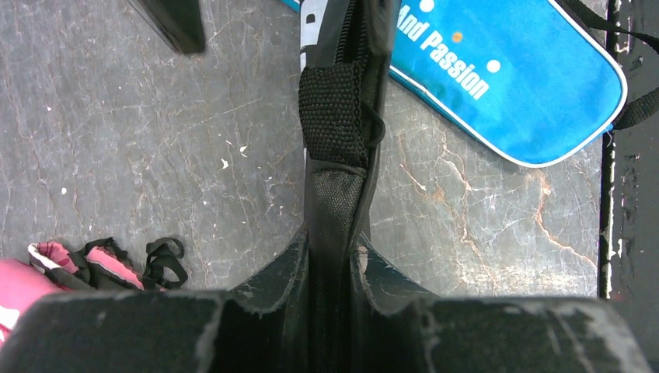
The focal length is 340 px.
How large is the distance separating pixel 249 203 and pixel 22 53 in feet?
1.110

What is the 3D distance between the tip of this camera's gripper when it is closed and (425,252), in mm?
189

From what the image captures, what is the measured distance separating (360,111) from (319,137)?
0.049ft

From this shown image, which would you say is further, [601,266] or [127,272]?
[127,272]

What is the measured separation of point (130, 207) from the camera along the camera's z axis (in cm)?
36.8

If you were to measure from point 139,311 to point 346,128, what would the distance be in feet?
0.256

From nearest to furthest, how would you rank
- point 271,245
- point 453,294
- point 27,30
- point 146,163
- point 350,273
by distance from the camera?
point 350,273 < point 453,294 < point 271,245 < point 146,163 < point 27,30

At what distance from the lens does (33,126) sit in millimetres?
393

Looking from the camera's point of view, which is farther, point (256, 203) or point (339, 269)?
point (256, 203)

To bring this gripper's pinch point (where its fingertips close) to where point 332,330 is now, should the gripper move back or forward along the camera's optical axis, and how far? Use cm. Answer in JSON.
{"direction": "back", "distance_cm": 5.0}

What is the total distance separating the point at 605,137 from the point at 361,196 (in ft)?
0.965

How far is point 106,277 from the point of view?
350mm

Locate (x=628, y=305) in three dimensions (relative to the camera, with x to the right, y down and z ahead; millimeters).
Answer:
(247, 100, 281)

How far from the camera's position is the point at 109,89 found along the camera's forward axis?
37.5cm

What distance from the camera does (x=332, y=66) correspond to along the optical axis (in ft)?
0.337

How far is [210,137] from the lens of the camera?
0.352 metres

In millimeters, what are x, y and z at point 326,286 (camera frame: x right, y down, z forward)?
(-2, 30, 101)

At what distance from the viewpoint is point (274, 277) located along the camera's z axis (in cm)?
8.6

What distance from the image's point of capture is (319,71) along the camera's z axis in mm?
104

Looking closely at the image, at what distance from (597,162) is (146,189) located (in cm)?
44.0

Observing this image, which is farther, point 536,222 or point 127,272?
point 127,272

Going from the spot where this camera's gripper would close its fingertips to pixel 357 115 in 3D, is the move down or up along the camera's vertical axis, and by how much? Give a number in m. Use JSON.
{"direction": "up", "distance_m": 0.040}

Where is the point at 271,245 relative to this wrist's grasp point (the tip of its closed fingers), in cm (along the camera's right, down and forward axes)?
(-6.2, 4.0, 18.9)

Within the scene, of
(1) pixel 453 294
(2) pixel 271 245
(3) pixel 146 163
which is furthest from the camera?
(3) pixel 146 163

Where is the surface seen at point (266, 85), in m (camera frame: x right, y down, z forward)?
(-0.070, -0.104, 0.342)

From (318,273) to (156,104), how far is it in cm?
34.3

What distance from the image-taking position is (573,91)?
0.259 metres
